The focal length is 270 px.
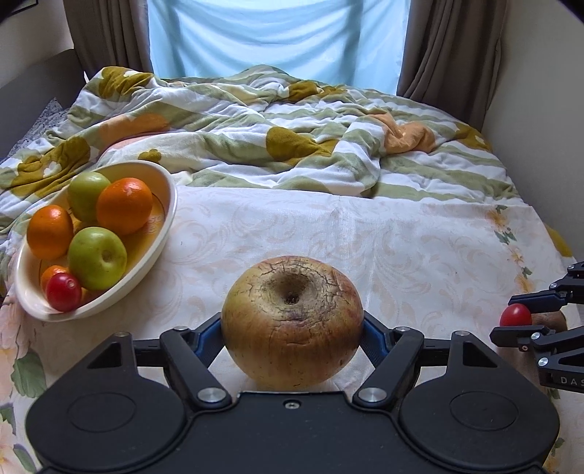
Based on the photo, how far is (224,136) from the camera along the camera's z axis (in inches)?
23.77

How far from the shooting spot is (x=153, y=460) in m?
0.037

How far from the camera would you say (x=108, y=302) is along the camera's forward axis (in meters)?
0.163

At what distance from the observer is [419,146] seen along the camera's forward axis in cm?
67.9

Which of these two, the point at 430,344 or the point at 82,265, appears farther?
the point at 82,265

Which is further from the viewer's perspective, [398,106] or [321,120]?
[398,106]

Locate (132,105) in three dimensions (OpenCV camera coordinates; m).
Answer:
(-0.505, -0.474, 0.655)

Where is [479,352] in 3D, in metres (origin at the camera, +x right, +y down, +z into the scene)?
(0.066, 0.035, 0.075)

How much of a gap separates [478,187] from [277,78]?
0.805 m

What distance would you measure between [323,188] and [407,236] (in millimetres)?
245

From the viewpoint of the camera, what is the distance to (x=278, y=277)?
0.127 meters

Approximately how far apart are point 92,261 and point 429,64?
4.294ft

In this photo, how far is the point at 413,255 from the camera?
0.224 metres

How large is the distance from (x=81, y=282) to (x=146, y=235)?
0.079 metres

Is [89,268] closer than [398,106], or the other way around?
[89,268]

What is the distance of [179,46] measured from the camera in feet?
3.309

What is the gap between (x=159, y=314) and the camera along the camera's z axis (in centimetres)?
18.3
